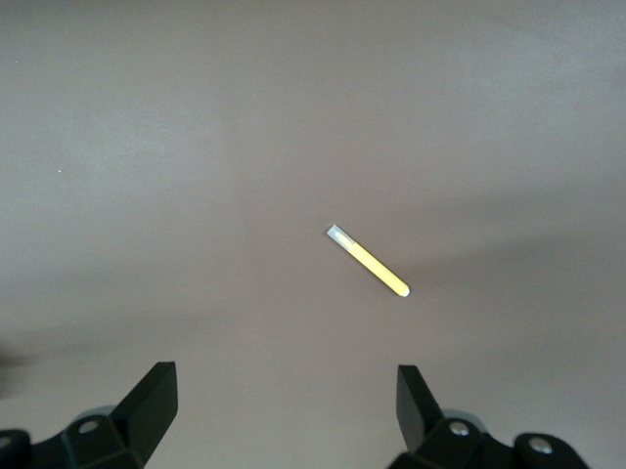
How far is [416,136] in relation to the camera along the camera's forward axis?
18.24 inches

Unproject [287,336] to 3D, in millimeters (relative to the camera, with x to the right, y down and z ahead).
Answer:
(-39, 138, 518)

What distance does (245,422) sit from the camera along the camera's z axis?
0.545 meters

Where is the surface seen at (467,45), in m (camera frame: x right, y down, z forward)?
(0.179, -0.225, 0.442)

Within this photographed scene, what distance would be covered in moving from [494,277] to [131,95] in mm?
514

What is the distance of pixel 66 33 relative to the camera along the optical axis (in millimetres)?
444

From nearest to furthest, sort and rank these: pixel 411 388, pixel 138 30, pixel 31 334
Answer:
pixel 411 388 < pixel 138 30 < pixel 31 334

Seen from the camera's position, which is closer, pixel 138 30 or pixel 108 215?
pixel 138 30

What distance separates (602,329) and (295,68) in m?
0.532

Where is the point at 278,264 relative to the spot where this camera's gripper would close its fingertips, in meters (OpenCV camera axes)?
(-0.038, -0.023, 0.334)

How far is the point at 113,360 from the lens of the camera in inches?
20.79

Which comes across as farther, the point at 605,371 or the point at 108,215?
the point at 605,371

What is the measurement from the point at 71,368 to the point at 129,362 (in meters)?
0.084

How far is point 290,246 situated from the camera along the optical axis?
19.41 inches

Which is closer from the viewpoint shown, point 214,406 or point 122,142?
point 122,142

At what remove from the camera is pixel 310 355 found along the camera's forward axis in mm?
523

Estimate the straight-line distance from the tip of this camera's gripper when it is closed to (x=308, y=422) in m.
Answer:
0.435

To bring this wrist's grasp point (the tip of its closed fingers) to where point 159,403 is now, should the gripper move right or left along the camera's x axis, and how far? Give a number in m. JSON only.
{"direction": "left", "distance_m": 0.045}

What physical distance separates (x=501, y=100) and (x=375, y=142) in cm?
15.9

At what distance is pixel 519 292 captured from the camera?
502mm

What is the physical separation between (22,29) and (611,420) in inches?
36.46

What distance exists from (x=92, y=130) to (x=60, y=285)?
214 millimetres

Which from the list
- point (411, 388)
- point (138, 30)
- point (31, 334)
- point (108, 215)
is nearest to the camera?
point (411, 388)

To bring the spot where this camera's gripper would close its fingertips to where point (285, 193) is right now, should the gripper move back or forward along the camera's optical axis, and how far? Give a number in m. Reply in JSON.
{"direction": "forward", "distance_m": 0.316}

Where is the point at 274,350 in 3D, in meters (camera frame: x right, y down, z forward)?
(-0.057, 0.158, 0.522)

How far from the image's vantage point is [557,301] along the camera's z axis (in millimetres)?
504

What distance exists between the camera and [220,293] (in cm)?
50.7
